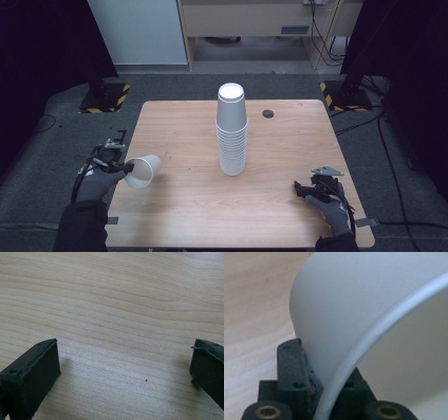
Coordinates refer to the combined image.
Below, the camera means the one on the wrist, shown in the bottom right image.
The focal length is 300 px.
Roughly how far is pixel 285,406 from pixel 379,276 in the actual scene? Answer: approximately 0.045 m
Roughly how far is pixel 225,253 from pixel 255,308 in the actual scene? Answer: approximately 0.057 m
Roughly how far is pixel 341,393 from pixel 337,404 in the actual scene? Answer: approximately 0.003 m
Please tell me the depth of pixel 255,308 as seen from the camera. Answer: approximately 0.238 m
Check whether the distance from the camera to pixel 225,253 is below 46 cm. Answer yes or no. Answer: yes
